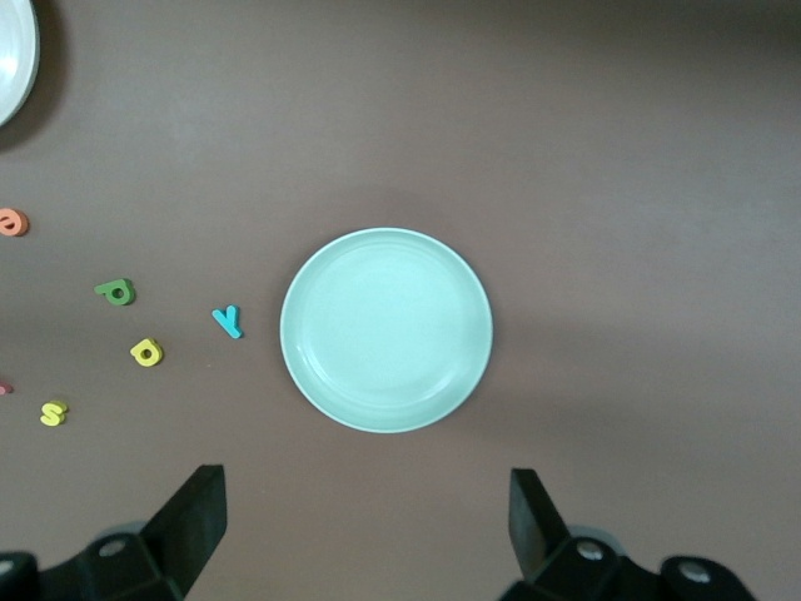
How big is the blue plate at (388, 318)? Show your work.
Physical size ≈ 19.9 cm
Edge pixels: (312, 256), (459, 403)
Size in the image = √((459 - 312)² + (403 - 256)²) = 208 px
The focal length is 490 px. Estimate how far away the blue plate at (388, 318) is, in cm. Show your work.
Distance from the camera = focal length × physical size / size in the image = 490 × 19.9 / 208 = 46.9 cm
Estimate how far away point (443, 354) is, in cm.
47.7
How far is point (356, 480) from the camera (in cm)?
51.1
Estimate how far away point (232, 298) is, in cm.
47.7
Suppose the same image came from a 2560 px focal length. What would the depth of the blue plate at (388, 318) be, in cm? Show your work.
Distance from the camera = focal length × physical size / size in the image = 2560 × 19.9 / 208 = 244.9 cm
